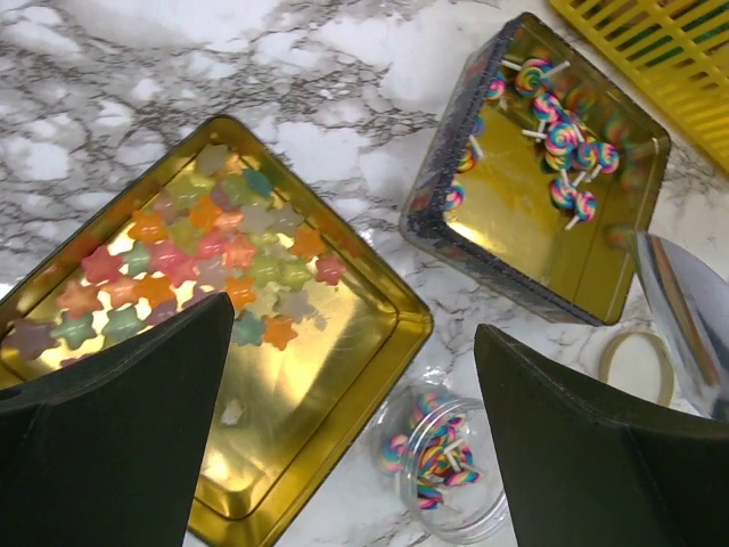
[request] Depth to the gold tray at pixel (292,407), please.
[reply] Around 28.4 cm.
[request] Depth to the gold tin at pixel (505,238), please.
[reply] Around 35.0 cm.
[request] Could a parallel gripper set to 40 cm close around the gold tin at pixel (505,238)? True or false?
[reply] True.
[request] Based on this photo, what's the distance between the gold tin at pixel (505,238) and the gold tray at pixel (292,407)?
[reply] Around 20.4 cm.
